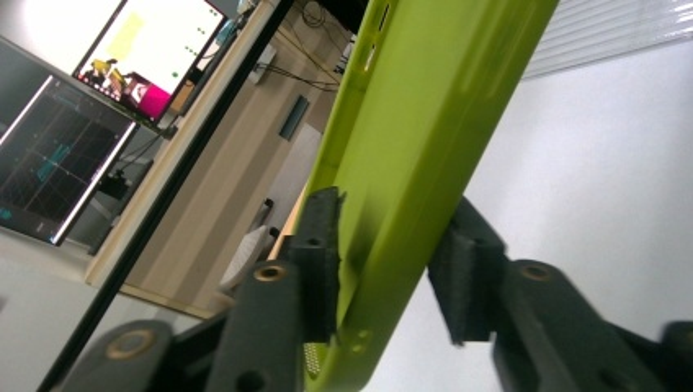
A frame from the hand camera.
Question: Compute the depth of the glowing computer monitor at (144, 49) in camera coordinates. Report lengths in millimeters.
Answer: 1549 mm

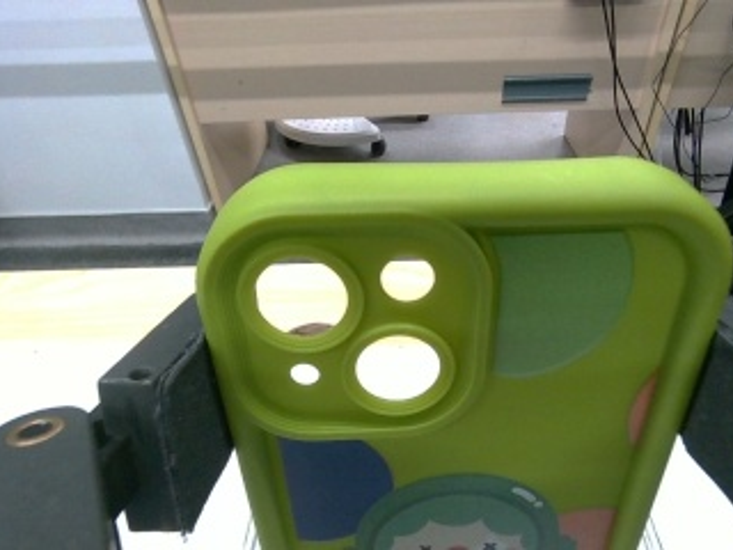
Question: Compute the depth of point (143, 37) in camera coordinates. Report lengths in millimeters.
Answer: 1174 mm

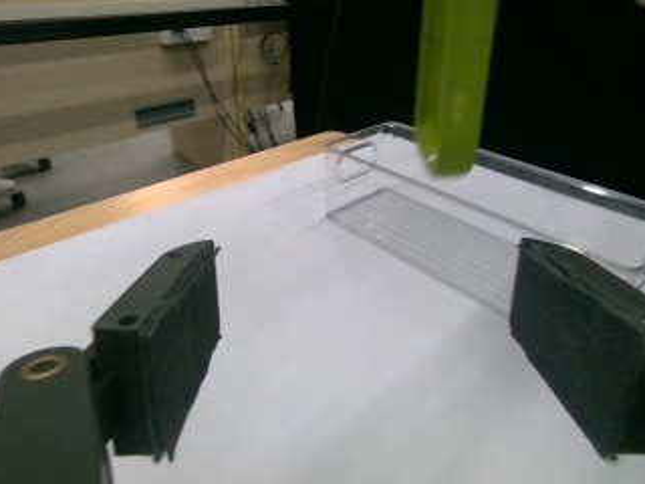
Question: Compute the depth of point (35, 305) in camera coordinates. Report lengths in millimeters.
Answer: 316 mm

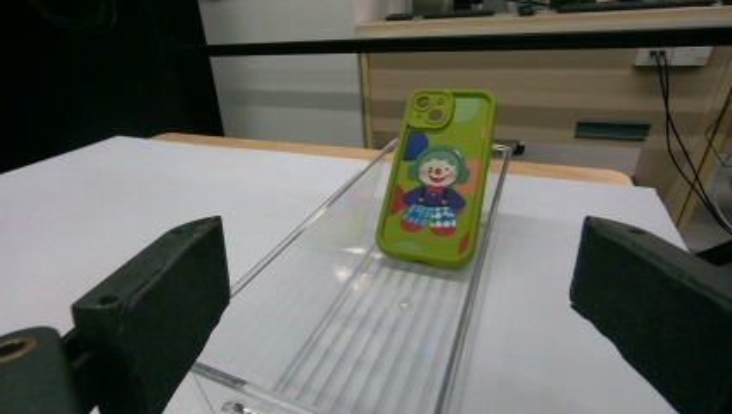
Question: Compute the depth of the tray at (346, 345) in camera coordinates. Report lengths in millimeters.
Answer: 222 mm

